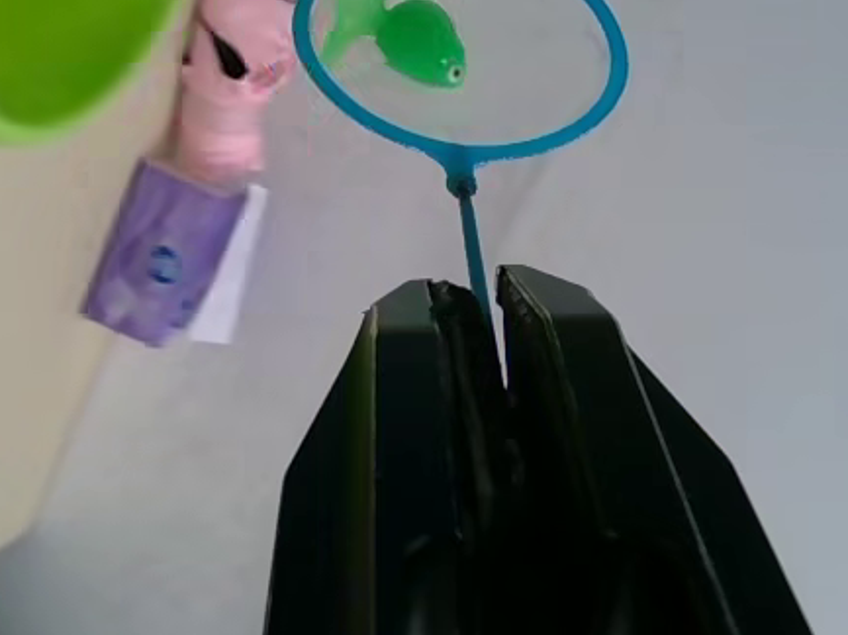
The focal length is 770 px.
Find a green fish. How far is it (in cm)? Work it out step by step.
Pixel: (416, 36)
Opposite edges: (337, 5), (454, 28)
Size in the image = √((454 - 337)² + (28 - 5)²) = 119 px
Real size ≈ 2.8 cm
Depth = focal length · real size / size in the image = 770 · 2.8 / 119 = 18.1 cm
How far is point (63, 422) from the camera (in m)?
0.628
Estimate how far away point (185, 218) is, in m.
0.548
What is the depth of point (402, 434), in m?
0.064
